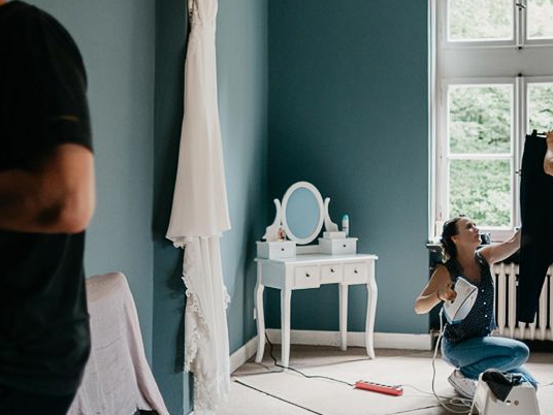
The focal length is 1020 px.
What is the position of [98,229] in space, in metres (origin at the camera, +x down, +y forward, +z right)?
(0.08, 3.63, -0.64)

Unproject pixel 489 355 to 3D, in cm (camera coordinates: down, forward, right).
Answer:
(72, 517, 103)

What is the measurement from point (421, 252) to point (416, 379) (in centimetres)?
117

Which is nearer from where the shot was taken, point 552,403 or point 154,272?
point 154,272

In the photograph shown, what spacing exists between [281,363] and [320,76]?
2.01 metres

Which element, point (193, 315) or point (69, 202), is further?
point (193, 315)

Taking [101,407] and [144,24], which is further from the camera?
[144,24]

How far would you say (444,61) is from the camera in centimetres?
713

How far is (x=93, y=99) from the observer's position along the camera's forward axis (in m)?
3.60

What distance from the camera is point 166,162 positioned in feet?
14.4

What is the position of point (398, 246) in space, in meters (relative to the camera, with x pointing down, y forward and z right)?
(0.26, 7.06, 0.82)

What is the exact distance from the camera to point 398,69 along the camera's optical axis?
7010 mm

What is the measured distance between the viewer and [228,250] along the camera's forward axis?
241 inches

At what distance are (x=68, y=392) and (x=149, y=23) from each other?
3.06 meters

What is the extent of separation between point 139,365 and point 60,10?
1.19 metres

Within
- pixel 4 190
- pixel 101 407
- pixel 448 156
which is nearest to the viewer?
pixel 4 190

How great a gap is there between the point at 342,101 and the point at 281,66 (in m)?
0.50

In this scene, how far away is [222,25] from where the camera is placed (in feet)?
19.3

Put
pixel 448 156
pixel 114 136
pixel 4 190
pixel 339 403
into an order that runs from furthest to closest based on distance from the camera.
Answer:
pixel 448 156
pixel 339 403
pixel 114 136
pixel 4 190

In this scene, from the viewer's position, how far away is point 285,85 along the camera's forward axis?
7.19 metres

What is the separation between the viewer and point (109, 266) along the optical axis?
12.4 ft

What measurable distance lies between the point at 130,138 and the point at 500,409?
7.08 ft

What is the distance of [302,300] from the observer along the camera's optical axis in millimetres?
7133
